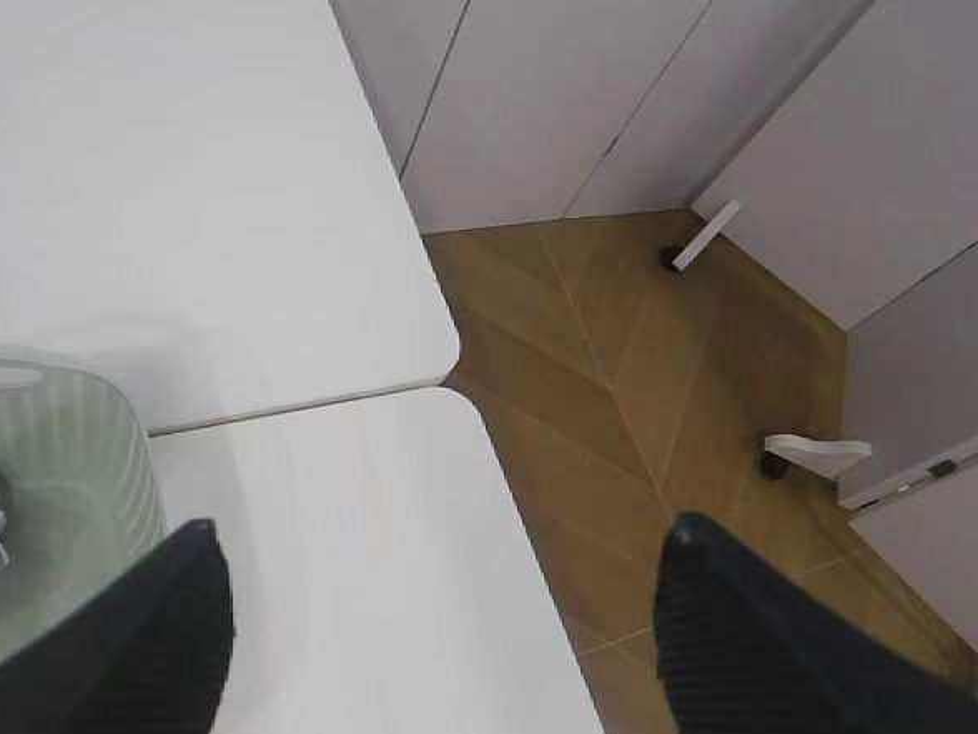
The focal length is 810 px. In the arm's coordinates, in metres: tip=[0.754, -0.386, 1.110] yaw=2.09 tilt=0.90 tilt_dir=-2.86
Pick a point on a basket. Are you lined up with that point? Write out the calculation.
Basket: at (49, 440)
Spot straight below the gripper: (240, 692)
Error right in the picture ≈ -0.104 m
Error up in the picture ≈ 0.114 m
Picture right, in the arm's axes = (cos(yaw), sin(yaw)) = (cos(2.09), sin(2.09)) = (-0.496, 0.868)
Picture up, in the arm's axes = (-sin(yaw), cos(yaw)) = (-0.868, -0.496)
Move = error right × picture right + error up × picture up = -0.104 × (-0.496, 0.868) + 0.114 × (-0.868, -0.496) = (-0.047, -0.147) m
Target = tip + move = (0.754, -0.386) + (-0.047, -0.147) = (0.707, -0.533) m
Distance to move = √((-0.047)² + (-0.147)²) = 0.154 m
Lined up (within 0.02 m)? 0.154 ≥ 0.02, so no
